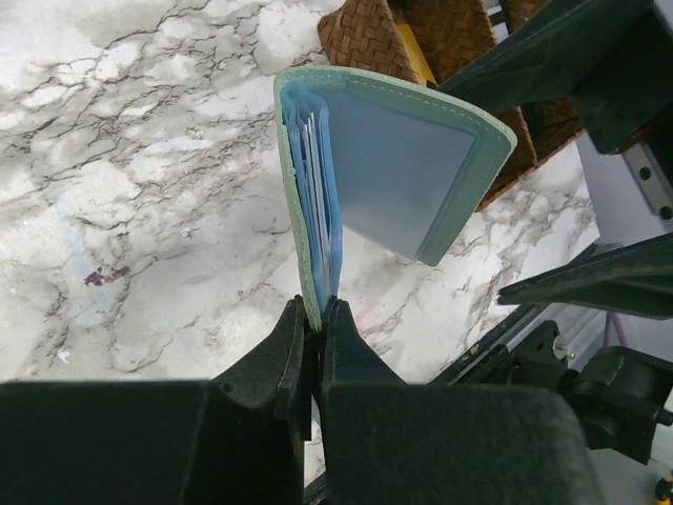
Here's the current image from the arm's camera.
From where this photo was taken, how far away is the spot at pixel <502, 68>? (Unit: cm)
17.3 centimetres
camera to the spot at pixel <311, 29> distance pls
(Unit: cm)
33.6 centimetres
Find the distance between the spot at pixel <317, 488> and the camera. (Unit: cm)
32.4 centimetres
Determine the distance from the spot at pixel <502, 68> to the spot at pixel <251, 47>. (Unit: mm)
206 millimetres
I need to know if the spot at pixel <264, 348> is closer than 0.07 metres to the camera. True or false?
False
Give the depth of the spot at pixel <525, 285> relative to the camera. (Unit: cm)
15.1 centimetres
